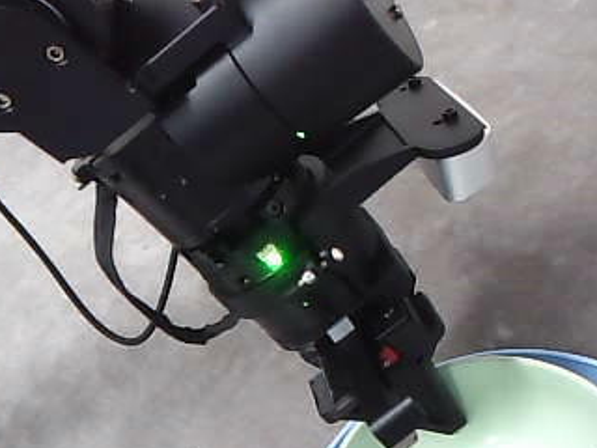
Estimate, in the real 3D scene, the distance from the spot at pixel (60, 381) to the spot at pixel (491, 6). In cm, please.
40.3 centimetres
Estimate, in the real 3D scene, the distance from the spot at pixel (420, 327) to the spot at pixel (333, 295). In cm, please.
4.2 centimetres
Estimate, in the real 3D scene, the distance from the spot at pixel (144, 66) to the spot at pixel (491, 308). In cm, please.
26.9 centimetres
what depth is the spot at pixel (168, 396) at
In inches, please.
Depth: 19.9 inches.
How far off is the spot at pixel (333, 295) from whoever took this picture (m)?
Around 0.315 metres.
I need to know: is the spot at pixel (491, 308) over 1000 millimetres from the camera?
No.
